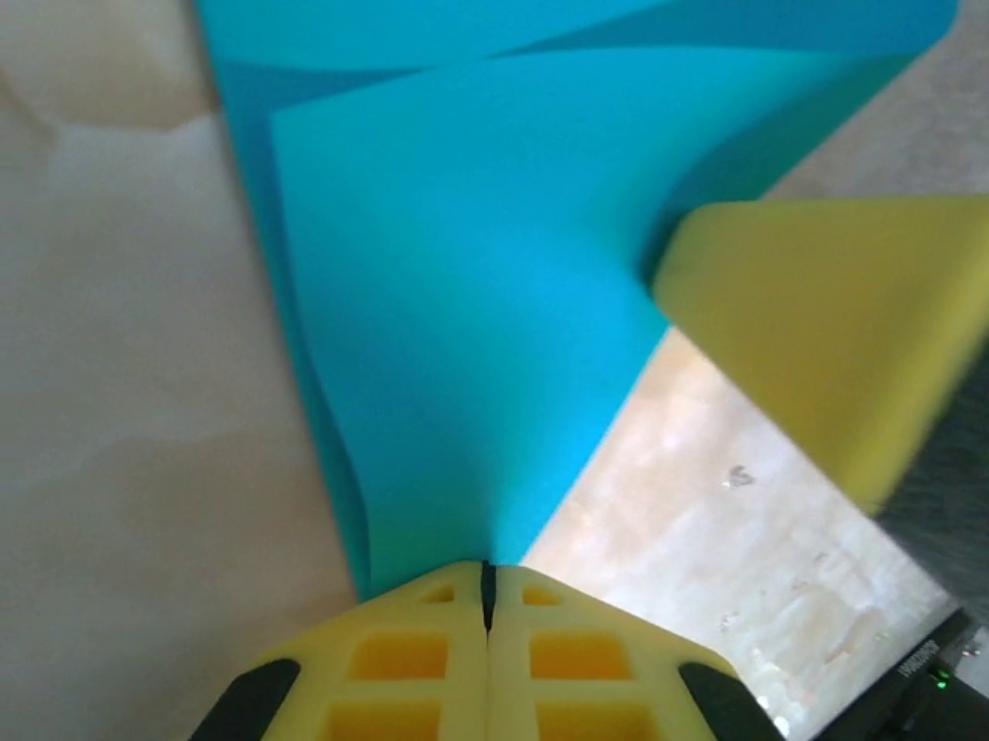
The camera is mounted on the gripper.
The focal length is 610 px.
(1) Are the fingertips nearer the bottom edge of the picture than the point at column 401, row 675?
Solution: No.
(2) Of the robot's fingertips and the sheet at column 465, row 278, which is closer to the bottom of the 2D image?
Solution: The robot's fingertips are closer to the bottom edge than the sheet at column 465, row 278.
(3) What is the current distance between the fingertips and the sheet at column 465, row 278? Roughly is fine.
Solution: The gap is 5 centimetres.
